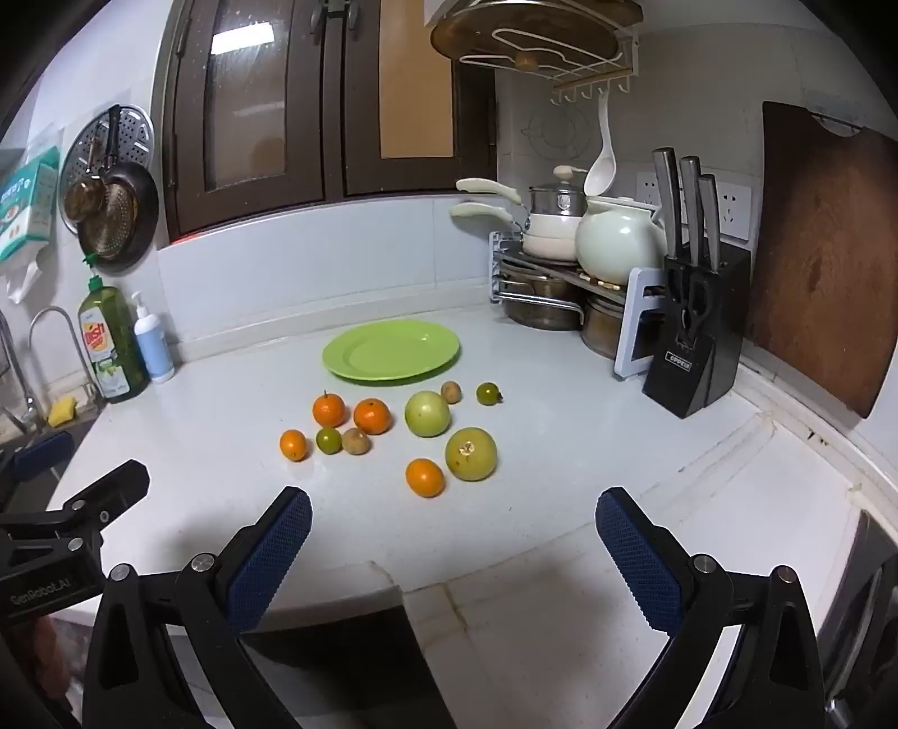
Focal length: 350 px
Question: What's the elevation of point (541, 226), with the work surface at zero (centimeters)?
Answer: 19

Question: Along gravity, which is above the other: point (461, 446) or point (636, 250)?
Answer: point (636, 250)

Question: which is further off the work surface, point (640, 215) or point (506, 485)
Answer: point (640, 215)

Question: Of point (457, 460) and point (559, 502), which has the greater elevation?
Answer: point (457, 460)

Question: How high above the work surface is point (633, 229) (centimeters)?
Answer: 22

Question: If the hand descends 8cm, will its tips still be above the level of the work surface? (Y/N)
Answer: Y

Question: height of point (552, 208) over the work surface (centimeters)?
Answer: 23

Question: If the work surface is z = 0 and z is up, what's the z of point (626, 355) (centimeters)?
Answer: 5

